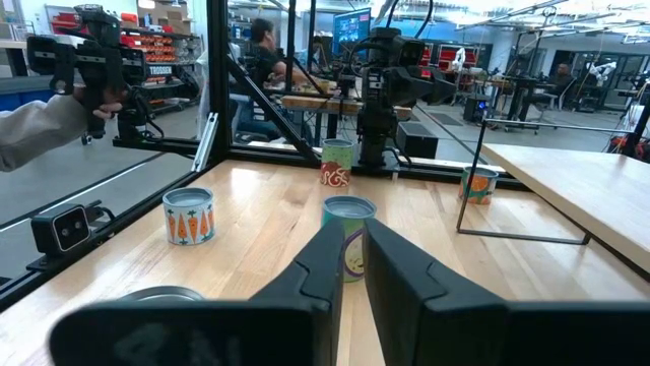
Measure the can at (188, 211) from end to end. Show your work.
Physical size ≈ 7.9 cm
Opposite edges: (187, 187), (190, 244)
Size in the image = √((190 - 187)² + (244 - 187)²) = 57 px
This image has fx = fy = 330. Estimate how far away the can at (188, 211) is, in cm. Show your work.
Depth = focal length · physical size / size in the image = 330 · 7.9 / 57 = 45.7 cm
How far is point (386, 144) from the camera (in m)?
0.82
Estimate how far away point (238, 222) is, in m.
0.50
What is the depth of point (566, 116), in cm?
416.2
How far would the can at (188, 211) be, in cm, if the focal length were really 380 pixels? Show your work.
Depth = focal length · physical size / size in the image = 380 · 7.9 / 57 = 52.7 cm
